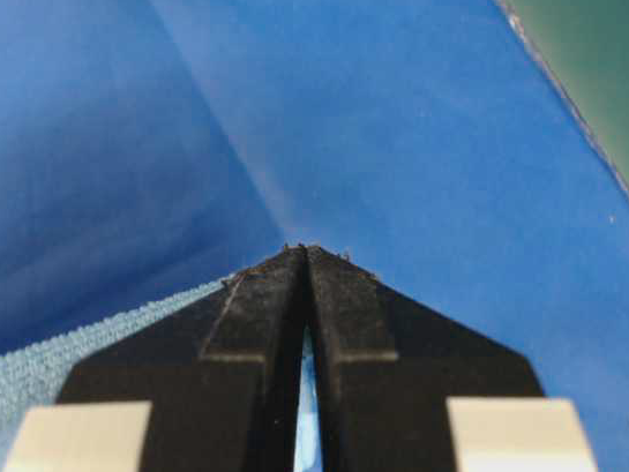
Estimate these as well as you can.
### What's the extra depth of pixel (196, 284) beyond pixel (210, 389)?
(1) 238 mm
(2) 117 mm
(1) 238 mm

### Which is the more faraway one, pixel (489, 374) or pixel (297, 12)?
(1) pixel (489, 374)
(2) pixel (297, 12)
(2) pixel (297, 12)

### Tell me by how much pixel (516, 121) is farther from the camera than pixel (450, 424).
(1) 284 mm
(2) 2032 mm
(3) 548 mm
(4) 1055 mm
(1) 284 mm

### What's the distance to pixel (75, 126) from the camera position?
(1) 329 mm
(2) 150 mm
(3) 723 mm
(1) 329 mm

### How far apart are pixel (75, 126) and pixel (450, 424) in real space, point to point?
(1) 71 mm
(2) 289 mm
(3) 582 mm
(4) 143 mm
(2) 289 mm

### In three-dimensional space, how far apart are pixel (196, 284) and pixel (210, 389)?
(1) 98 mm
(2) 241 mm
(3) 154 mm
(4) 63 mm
(2) 241 mm

